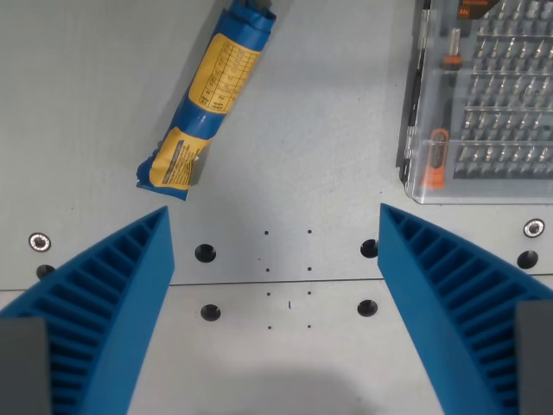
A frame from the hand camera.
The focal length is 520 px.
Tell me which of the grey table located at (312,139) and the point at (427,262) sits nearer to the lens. point at (427,262)
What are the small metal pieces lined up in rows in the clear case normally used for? driving screws
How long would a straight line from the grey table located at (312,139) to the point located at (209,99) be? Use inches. 4
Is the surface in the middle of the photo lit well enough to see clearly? Yes, the surface is brightly lit and easy to see.
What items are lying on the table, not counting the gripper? a blue and yellow wrapped cylinder, a clear case of bits
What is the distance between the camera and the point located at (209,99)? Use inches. 14
